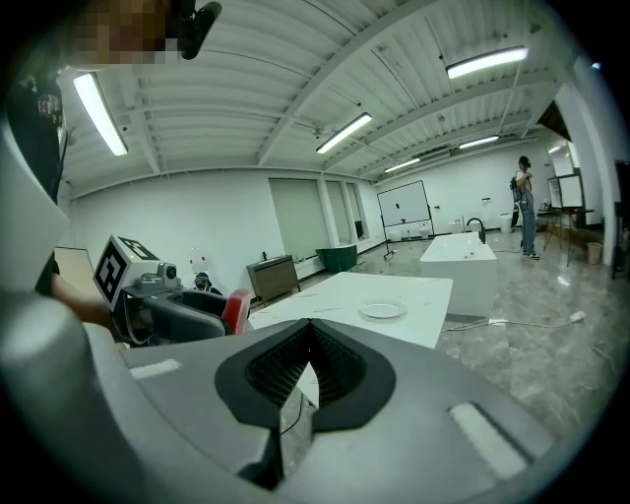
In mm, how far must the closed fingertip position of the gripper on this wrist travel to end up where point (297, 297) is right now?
727

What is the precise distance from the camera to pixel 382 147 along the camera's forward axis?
3.38 m

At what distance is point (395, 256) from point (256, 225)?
3634mm

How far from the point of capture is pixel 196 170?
7.471 ft

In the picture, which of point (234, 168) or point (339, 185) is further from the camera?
point (339, 185)

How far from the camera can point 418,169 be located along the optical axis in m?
4.10

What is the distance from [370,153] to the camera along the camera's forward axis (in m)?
3.67

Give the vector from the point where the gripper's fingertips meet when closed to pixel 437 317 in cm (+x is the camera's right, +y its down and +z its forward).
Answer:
(39.5, 16.9, 25.1)

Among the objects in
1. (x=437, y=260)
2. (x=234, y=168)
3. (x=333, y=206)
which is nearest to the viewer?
(x=437, y=260)

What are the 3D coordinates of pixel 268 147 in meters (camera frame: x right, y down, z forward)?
(-0.824, -1.811, 2.347)

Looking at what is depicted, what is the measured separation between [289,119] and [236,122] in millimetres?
822

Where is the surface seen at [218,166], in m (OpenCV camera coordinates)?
(-1.823, -1.523, 2.348)

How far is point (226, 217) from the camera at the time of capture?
264.8 centimetres

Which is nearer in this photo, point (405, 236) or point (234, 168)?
point (234, 168)

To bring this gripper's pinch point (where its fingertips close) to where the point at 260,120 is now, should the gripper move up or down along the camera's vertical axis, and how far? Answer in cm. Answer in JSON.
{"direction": "up", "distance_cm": 200.6}

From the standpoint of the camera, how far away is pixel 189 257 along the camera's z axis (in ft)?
7.17

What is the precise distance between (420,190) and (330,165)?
7.921 feet

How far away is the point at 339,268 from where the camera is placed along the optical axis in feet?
11.52

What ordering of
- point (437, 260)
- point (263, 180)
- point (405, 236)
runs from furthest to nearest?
point (405, 236), point (263, 180), point (437, 260)

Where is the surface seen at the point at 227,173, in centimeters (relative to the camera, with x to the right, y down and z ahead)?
(-178.7, -152.0, 266.7)

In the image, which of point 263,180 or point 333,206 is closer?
point 263,180

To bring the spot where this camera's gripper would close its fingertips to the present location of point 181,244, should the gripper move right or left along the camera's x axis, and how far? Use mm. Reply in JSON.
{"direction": "left", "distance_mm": 2324}

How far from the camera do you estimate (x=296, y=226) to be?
12.033 ft

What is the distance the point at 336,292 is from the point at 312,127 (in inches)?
112.84

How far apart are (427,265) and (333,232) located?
3.05 metres

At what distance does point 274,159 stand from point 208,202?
1.72 meters

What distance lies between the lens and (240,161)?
2.61 meters
